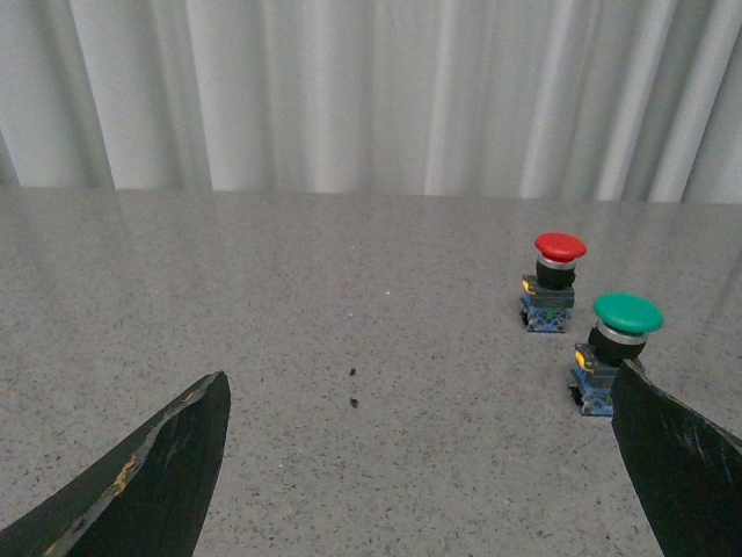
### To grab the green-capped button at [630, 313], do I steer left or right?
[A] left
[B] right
[B]

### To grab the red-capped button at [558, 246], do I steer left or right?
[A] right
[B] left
[A]

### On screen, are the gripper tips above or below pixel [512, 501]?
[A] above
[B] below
[A]

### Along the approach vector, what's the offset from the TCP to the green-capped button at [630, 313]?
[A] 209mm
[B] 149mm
[B]

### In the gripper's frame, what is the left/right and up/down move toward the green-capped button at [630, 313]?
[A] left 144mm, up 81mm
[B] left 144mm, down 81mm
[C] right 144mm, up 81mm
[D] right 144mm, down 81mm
[D]

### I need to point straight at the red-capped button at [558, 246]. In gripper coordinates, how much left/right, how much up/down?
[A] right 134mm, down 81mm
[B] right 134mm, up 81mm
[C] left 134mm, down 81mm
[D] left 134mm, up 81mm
[A]

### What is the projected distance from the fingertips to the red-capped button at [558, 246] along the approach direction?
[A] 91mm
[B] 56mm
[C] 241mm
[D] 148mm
[C]

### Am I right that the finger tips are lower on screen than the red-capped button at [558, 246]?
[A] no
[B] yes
[B]

